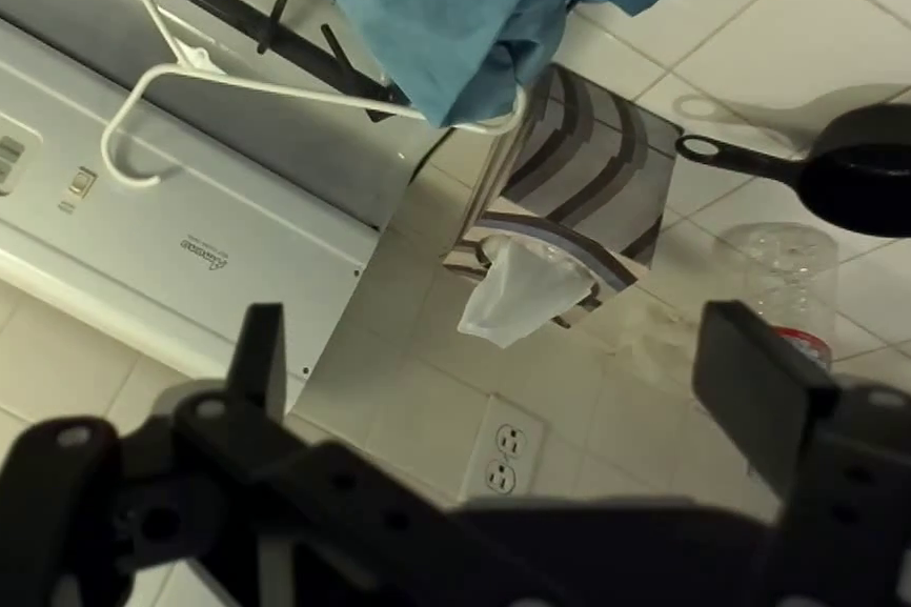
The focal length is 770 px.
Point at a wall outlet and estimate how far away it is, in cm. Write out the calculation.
Position in the image: (502, 454)
Opposite edges: (475, 446), (537, 467)
Apparent size = √((537 - 475)² + (467 - 446)²) = 65 px
Physical size ≈ 6.8 cm
Depth = focal length · physical size / apparent size = 770 · 6.8 / 65 = 80.6 cm
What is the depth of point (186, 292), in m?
0.62
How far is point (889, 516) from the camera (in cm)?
8.4
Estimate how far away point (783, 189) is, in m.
0.58
